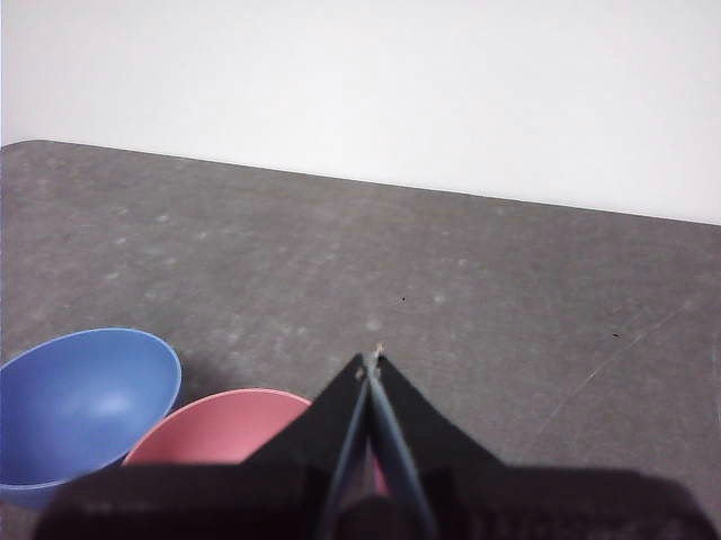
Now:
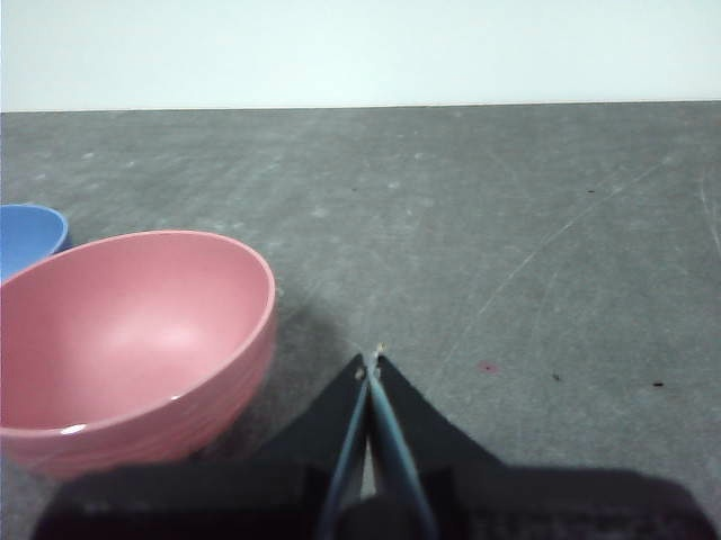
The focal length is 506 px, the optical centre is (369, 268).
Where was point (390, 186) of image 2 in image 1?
[436, 299]
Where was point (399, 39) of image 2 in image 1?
[453, 135]
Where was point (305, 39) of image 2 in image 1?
[366, 123]
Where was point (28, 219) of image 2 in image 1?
[140, 340]
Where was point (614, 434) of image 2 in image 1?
out of view
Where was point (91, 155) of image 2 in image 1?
[165, 219]
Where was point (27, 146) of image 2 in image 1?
[104, 197]
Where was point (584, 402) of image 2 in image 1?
out of view
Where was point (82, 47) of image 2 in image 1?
[158, 100]
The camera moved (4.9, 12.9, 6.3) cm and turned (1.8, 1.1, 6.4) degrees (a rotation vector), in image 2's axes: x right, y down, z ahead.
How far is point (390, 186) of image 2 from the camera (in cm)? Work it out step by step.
Match in image 1: (436, 299)
Lens distortion: small
With the camera's turn undone = (436, 299) rotated by (-1.8, -1.1, -6.4) degrees = (430, 308)
Disparity in y = 308 - 186 = 122 px
Pixels from centre = 308 - 268 = 40 px
Depth = (focal length * move down - pixels from centre * move ahead) / disparity = (506 * 12.9 - 40 * 6.3) / 122 = (6527.4 - 252) / 122 = 6275.4 / 122 = 51.4 cm
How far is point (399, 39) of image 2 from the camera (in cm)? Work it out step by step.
Match in image 1: (453, 135)
Lens distortion: small
With the camera's turn undone = (453, 135) rotated by (-1.8, -1.1, -6.4) degrees = (428, 144)
Disparity in y = 144 - 39 = 105 px
Pixels from centre = 144 - 268 = -124 px
Depth = (focal length * move down - pixels from centre * move ahead) / disparity = (506 * 12.9 - (-124) * 6.3) / 105 = (6527.4 - (-781.2)) / 105 = 7308.6 / 105 = 69.6 cm
